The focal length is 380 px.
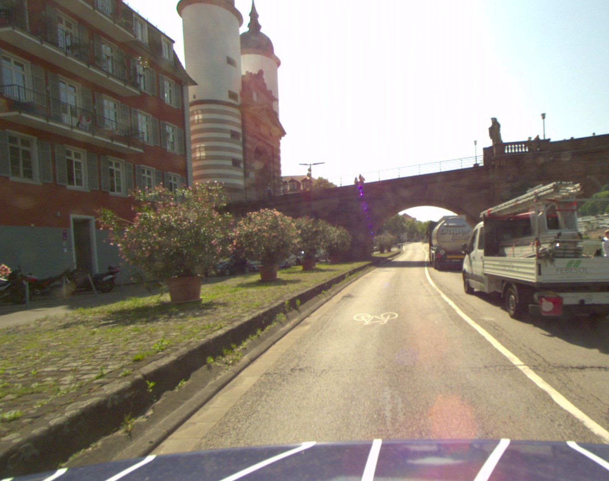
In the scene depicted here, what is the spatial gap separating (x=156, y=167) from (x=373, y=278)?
709 inches

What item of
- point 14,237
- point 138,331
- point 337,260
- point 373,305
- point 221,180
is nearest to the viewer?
point 138,331

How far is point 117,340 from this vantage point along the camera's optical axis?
6.36 meters

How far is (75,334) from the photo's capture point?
7364mm

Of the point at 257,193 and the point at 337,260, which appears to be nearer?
the point at 337,260

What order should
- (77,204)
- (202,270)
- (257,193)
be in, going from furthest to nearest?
1. (257,193)
2. (77,204)
3. (202,270)

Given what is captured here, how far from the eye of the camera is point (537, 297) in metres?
5.68

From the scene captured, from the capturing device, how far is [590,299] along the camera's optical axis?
211 inches

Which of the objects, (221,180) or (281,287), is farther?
(221,180)

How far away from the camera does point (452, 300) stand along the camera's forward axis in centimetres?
1121

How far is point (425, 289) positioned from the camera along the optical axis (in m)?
14.4

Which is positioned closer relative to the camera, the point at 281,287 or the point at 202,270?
the point at 202,270

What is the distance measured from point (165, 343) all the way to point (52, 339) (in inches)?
90.6

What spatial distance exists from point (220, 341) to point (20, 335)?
3986mm

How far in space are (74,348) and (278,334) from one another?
3.04 metres

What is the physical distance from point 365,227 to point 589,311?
2867 centimetres

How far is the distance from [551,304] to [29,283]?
1873 centimetres

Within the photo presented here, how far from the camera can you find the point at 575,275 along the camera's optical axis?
17.5ft

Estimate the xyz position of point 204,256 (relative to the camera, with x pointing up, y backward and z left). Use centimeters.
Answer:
(-36, -929, 215)

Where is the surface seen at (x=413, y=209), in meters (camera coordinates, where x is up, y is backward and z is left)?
(3.30, -38.42, -11.71)

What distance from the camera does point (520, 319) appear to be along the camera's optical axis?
6.60 m

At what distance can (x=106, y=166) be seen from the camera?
2526cm

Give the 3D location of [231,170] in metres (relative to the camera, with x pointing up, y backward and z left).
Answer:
(6.21, -35.94, 5.96)
